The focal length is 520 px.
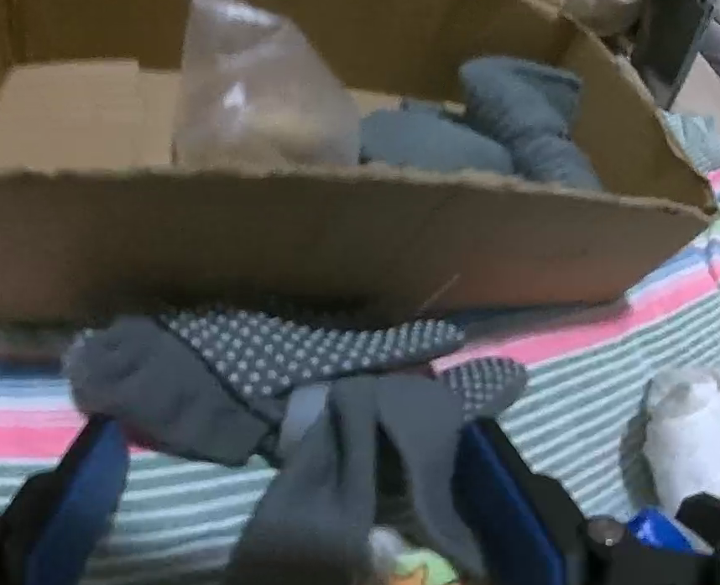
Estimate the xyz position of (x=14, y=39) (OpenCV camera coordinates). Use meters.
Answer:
(-0.121, -0.093, 0.138)

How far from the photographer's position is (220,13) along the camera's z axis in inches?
5.07

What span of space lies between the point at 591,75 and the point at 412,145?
116mm

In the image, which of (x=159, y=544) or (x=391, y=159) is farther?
(x=391, y=159)

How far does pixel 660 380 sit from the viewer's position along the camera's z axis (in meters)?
0.18

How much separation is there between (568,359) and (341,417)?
10.7 centimetres

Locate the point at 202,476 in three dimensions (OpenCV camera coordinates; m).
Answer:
(-0.037, 0.045, 0.115)

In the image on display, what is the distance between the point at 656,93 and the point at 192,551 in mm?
576

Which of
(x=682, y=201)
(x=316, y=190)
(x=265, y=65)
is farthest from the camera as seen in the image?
(x=682, y=201)

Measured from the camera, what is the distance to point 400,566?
9.1 cm

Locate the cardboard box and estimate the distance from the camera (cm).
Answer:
(209, 245), 9.9 cm

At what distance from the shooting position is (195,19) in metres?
0.13

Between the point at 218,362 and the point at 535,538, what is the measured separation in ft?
0.24

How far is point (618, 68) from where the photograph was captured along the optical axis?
0.20m

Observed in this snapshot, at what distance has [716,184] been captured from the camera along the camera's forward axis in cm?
35.6

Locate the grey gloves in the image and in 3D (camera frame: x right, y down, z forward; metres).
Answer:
(293, 388), at (-0.014, 0.021, 0.109)

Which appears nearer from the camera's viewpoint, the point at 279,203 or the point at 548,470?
the point at 279,203

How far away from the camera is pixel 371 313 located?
0.15 meters

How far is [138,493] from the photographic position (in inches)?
4.18
